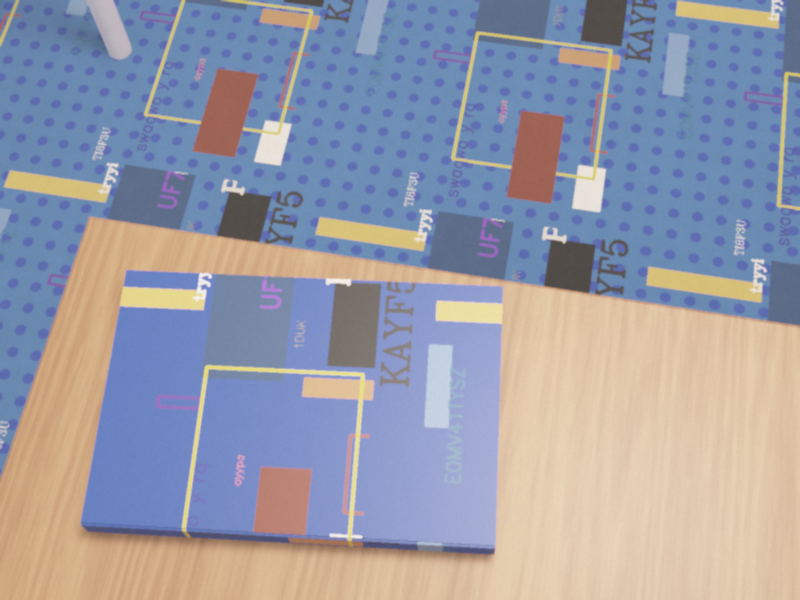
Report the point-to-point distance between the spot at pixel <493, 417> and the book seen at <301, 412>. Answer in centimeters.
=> Approx. 8.1 centimetres.
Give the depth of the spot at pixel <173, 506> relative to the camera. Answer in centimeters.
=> Approx. 47.1 centimetres.
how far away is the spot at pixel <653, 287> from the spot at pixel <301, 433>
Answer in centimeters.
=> Approx. 81.7 centimetres.
